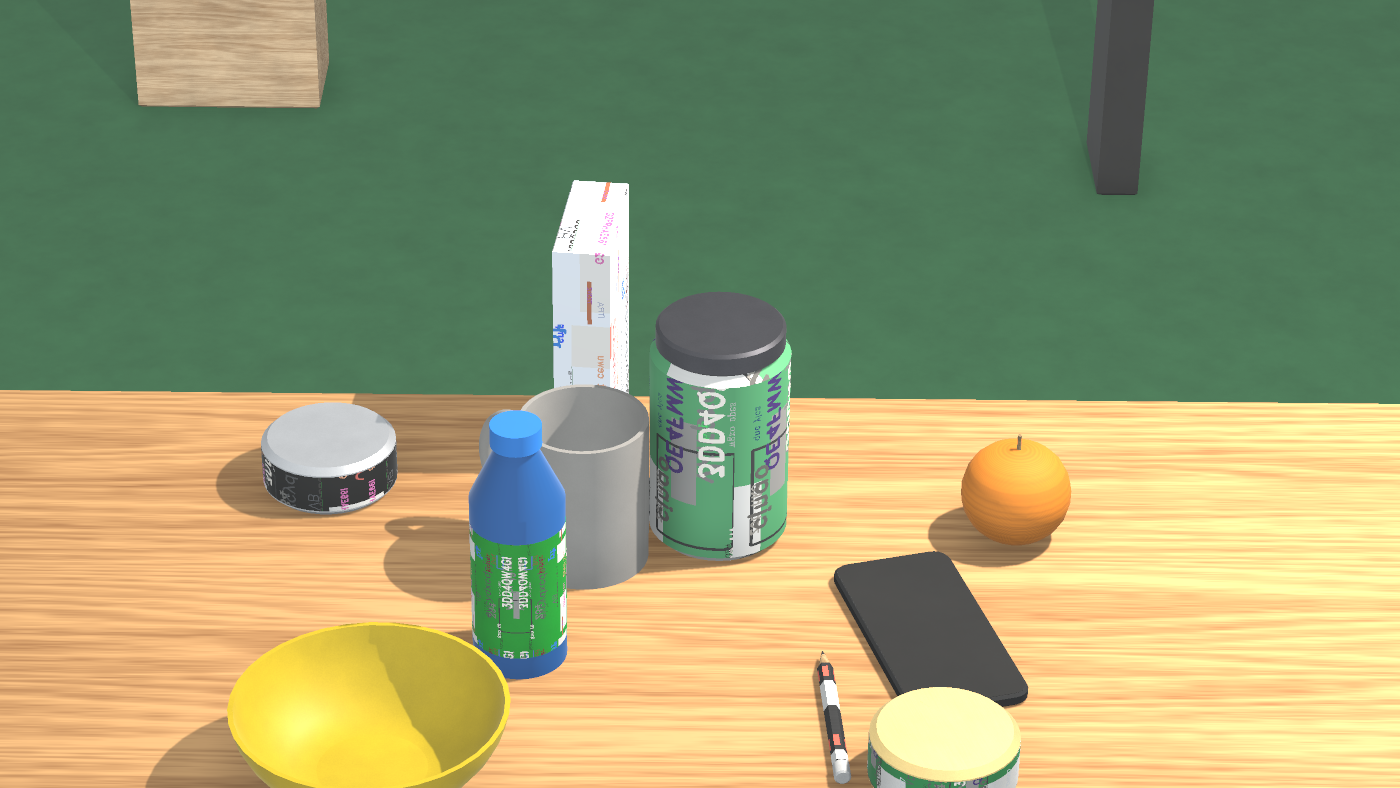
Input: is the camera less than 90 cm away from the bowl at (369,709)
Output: no
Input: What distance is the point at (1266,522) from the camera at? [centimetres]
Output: 220 cm
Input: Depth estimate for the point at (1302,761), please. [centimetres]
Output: 199 cm
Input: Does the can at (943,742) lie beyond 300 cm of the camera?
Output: no
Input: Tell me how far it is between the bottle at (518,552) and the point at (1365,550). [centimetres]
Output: 54 cm
